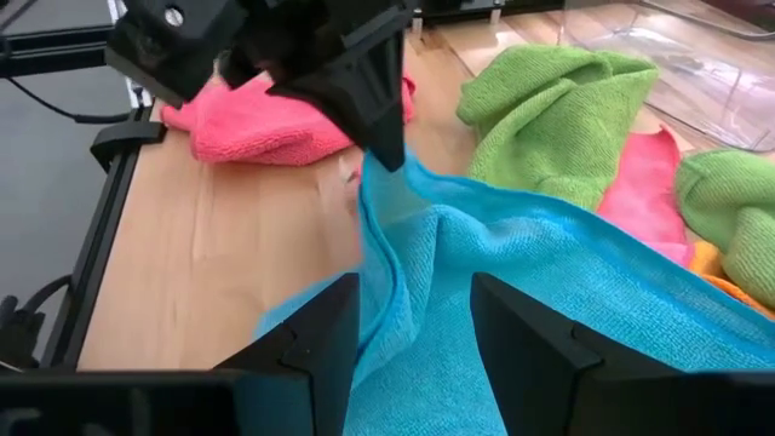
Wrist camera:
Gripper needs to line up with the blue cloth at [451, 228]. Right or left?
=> Right.
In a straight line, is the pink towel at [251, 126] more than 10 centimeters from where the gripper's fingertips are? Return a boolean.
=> True
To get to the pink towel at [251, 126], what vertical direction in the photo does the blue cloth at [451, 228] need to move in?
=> Up.
